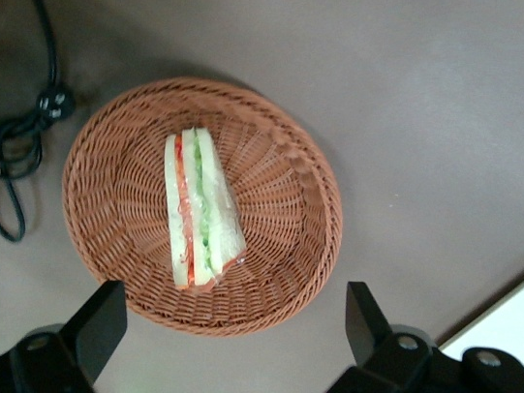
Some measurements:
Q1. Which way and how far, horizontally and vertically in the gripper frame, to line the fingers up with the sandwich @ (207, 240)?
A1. Left: 3.9 centimetres; down: 3.9 centimetres

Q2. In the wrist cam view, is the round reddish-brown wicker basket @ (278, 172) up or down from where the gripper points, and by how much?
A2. Up: 0.6 centimetres

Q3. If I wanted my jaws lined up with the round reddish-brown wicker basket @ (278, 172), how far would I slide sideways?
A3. Right: 2.5 centimetres

